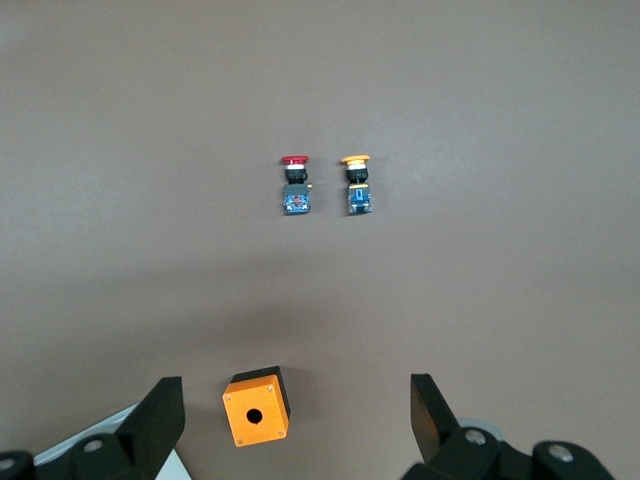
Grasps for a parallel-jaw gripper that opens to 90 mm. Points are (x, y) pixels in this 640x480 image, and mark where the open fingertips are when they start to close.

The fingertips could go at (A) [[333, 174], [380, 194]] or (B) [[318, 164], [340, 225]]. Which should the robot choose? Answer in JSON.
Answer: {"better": "A", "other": "misses"}

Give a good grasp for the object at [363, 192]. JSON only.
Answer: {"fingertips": [[339, 187], [374, 183]]}

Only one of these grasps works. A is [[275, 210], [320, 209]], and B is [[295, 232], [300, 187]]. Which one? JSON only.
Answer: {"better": "A", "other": "finger_hits_object"}

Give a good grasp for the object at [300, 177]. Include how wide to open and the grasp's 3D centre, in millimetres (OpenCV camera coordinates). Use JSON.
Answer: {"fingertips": [[278, 185], [316, 183]], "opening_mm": 53, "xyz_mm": [-34, -80, 543]}

